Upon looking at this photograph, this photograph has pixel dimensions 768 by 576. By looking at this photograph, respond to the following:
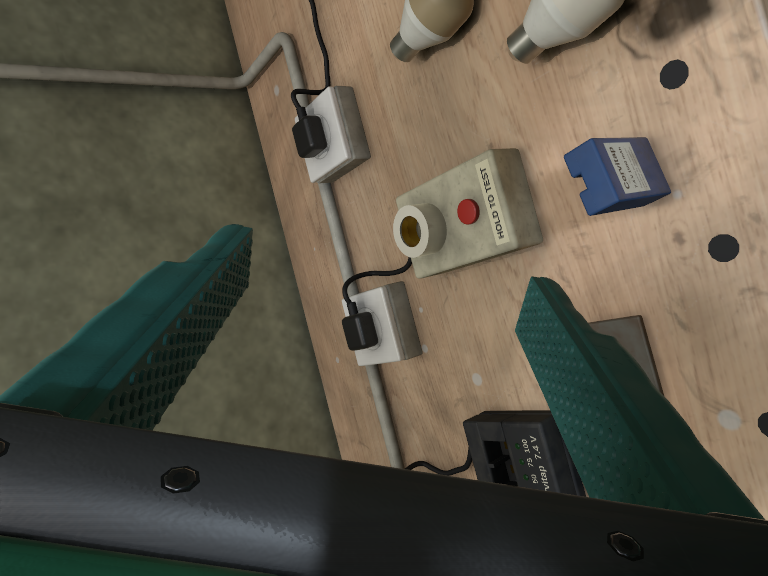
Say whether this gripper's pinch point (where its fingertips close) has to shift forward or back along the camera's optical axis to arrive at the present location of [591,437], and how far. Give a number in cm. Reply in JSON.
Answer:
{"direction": "back", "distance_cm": 7.2}

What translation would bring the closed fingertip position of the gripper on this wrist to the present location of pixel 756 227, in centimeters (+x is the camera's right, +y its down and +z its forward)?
(23.3, -3.5, 13.5)

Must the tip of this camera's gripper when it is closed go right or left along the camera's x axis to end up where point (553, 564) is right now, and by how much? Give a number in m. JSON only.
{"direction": "right", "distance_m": 0.019}

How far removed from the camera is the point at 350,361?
73.1 cm

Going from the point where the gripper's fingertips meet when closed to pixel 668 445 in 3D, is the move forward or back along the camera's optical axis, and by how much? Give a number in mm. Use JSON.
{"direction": "back", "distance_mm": 94}

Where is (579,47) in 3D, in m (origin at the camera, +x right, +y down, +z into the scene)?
(0.147, -0.181, 0.410)

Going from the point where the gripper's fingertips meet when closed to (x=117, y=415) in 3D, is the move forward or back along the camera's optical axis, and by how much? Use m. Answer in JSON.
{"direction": "back", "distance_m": 0.105}

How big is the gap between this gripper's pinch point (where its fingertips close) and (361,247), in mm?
462

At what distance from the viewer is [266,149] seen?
0.80 meters

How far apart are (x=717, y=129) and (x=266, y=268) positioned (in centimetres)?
58.5

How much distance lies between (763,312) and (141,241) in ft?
2.14

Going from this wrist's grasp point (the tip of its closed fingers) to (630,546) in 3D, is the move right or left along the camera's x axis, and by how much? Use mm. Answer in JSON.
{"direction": "right", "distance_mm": 31}

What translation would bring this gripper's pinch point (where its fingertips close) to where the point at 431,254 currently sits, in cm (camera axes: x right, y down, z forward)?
(4.3, -2.9, 30.8)

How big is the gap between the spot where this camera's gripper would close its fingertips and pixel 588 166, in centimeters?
19.9

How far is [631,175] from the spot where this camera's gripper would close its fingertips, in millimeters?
224

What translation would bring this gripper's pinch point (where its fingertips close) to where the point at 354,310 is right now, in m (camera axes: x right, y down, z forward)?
(-0.035, 0.028, 0.404)

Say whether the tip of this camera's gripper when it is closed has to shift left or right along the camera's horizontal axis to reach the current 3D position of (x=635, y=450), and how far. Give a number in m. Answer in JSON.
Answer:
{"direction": "right", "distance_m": 0.052}

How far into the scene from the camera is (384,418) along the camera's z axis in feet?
2.19

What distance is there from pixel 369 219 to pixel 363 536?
58.9cm

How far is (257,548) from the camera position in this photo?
0.203ft
